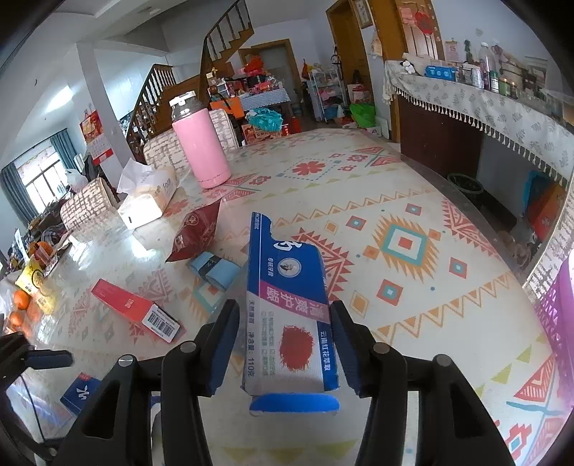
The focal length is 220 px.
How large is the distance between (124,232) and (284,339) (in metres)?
0.445

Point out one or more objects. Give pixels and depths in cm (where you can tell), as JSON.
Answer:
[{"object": "tissue pack", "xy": [151, 197], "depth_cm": 33.0}, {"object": "purple basket", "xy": [560, 315]}, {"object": "long blue toothpaste box", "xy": [287, 308], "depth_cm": 11.4}, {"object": "pink flask", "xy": [201, 143], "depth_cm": 32.7}]

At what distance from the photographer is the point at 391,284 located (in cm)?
15.8

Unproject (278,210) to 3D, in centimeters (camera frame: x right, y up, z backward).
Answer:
(-0.5, 4.7, -27.3)

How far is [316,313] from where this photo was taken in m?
0.113

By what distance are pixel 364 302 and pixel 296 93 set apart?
4.754 meters

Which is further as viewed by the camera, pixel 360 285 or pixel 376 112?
pixel 376 112

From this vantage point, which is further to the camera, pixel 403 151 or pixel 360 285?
pixel 403 151

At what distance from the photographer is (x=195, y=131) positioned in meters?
0.309

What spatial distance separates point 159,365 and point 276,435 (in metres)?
0.088

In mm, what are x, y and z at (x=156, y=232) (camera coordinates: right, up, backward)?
(-213, 25, -327)

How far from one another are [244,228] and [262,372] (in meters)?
0.194

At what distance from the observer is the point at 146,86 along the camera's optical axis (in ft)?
8.829

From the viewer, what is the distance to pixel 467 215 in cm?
18.4

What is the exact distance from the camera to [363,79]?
2.414m

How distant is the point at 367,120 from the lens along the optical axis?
92.61 inches

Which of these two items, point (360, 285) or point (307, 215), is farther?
point (307, 215)

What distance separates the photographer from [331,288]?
0.172 metres
